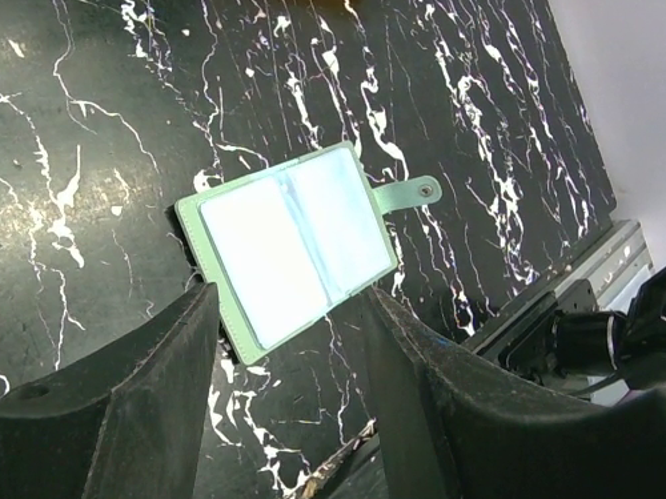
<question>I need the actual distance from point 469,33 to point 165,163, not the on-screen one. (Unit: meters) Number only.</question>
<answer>0.379</answer>
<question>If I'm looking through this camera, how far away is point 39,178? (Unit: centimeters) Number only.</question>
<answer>25.0</answer>
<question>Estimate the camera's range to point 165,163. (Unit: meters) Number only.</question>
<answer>0.296</answer>
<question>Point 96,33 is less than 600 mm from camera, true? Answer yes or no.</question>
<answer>Yes.</answer>
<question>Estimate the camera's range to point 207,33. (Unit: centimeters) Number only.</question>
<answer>32.8</answer>
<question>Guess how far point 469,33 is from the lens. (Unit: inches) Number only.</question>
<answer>21.2</answer>
